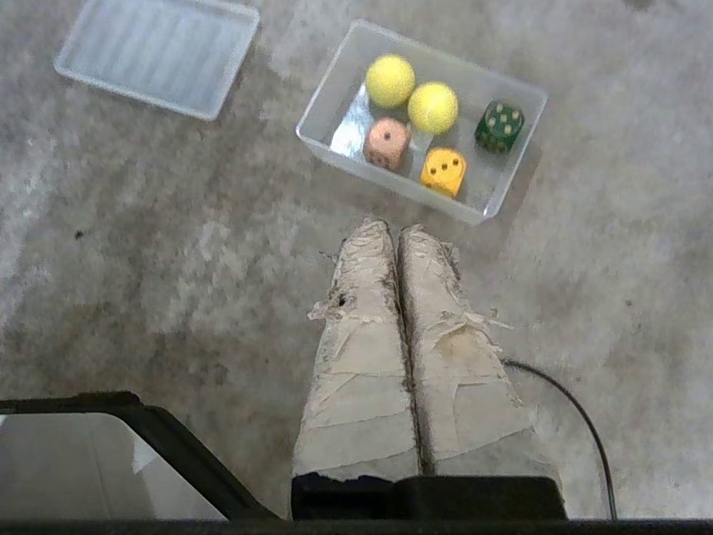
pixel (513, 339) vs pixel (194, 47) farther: pixel (194, 47)
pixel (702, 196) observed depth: 0.647 m
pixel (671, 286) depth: 0.626 m
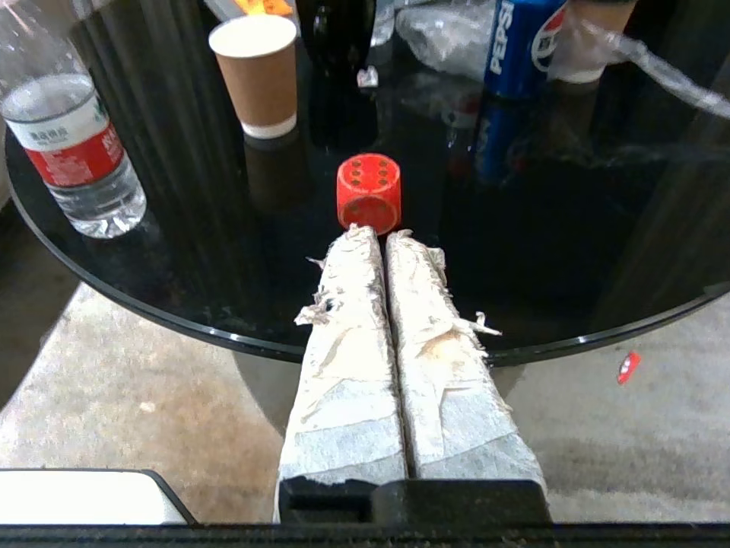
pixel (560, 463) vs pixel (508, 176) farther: pixel (560, 463)
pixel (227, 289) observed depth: 0.368 m
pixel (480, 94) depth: 0.536 m
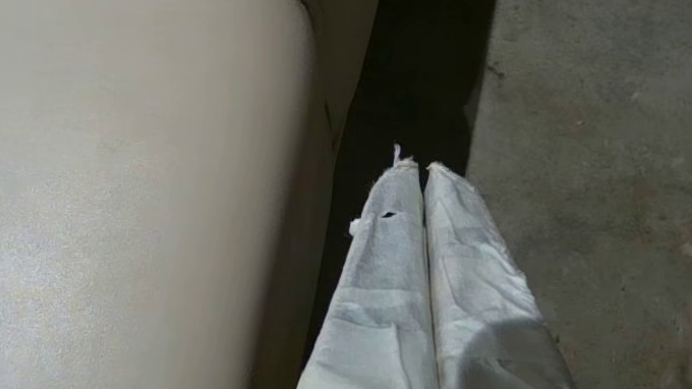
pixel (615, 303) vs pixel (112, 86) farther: pixel (615, 303)
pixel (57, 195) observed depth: 0.236 m
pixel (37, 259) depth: 0.229 m
